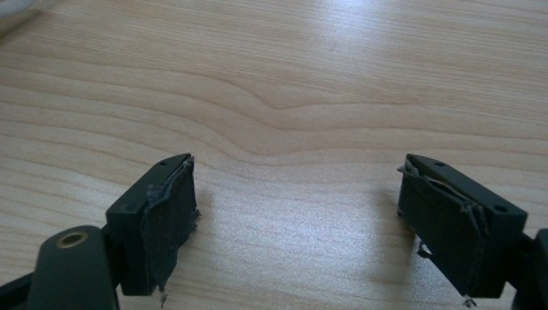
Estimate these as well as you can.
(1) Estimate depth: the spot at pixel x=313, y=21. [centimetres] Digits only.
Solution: 17.3
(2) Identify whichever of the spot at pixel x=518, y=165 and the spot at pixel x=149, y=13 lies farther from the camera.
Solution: spot at pixel x=149, y=13
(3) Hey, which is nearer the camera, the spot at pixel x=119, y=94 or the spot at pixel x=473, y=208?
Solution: spot at pixel x=473, y=208
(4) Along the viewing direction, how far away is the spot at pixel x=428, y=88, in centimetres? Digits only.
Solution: 14.7
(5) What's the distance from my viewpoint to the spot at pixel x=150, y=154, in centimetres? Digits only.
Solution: 12.9
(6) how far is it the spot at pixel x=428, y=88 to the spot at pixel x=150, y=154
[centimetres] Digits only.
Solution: 14.4
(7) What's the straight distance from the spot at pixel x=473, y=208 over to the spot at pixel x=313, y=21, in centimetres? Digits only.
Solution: 14.4
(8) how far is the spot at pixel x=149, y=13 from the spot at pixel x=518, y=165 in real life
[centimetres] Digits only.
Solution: 21.6
